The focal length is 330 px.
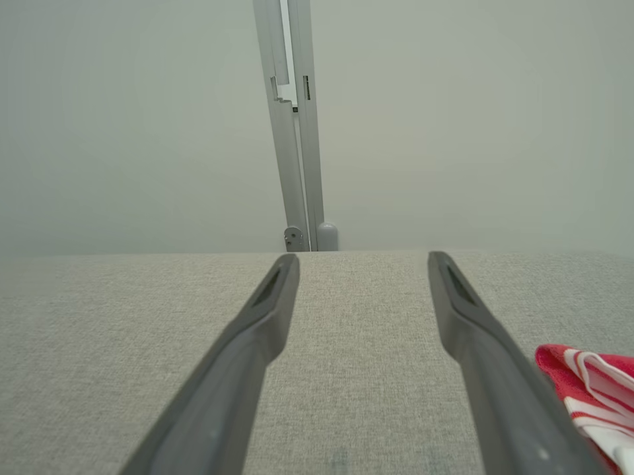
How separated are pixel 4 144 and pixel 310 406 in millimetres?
752

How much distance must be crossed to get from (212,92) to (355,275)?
0.406 metres

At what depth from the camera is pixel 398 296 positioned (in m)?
0.273

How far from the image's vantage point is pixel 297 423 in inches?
7.30

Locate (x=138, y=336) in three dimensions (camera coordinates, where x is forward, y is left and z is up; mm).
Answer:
(254, 131, -74)

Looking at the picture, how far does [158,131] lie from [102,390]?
474 mm

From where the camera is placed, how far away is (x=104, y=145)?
60.0cm

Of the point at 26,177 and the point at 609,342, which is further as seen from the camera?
the point at 26,177

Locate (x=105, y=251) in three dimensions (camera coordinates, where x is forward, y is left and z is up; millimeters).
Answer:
(721, 440, -29)

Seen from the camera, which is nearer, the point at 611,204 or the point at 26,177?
the point at 611,204

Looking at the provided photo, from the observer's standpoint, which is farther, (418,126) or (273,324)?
(418,126)

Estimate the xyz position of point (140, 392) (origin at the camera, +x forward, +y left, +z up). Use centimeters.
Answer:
(21.2, 10.9, -9.6)

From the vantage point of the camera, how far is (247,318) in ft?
0.276

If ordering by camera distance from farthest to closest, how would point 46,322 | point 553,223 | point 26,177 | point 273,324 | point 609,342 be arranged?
point 26,177 → point 553,223 → point 46,322 → point 609,342 → point 273,324

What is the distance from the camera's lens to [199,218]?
0.659 meters

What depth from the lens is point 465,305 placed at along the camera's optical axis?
8.0 cm

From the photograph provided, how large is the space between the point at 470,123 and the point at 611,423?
470 millimetres

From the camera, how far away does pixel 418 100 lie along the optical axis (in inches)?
19.77

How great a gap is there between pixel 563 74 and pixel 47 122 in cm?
84.7

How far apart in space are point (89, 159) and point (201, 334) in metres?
0.532

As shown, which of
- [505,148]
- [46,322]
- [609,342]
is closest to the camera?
[609,342]

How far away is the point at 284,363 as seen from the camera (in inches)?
8.68

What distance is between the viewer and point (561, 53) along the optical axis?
435 millimetres
